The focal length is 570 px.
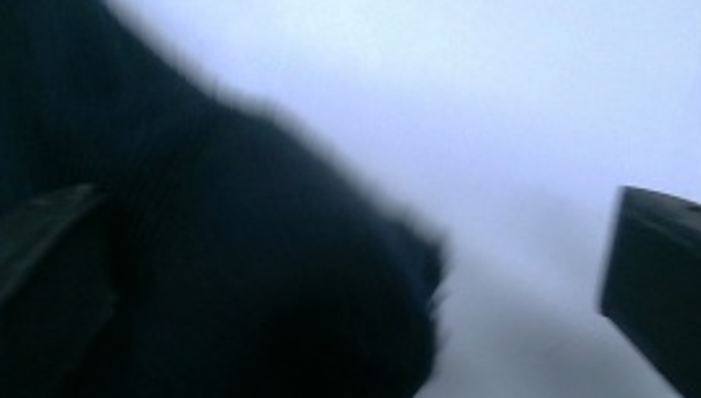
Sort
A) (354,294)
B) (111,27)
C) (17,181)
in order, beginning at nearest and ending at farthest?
(354,294) < (17,181) < (111,27)

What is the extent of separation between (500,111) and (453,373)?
6.5 centimetres

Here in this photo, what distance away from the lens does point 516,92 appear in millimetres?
144

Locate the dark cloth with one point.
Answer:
(147, 315)

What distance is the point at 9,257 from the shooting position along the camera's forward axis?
71 mm

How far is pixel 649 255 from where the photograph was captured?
0.087m

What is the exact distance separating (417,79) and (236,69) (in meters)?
0.048

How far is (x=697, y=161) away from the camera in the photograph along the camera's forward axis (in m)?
0.132

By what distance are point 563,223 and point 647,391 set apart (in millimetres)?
36

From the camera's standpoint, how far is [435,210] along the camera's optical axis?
0.129m

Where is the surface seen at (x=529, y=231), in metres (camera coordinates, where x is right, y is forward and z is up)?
(0.038, 0.125, -0.007)

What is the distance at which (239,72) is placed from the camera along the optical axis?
0.152 metres

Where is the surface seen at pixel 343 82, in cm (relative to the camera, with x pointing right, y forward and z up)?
(-0.2, 14.8, 3.0)

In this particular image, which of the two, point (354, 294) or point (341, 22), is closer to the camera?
point (354, 294)

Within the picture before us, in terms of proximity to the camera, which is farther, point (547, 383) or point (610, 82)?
point (610, 82)

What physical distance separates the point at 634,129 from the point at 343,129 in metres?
0.068

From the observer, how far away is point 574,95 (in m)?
0.143

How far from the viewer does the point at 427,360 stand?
102mm
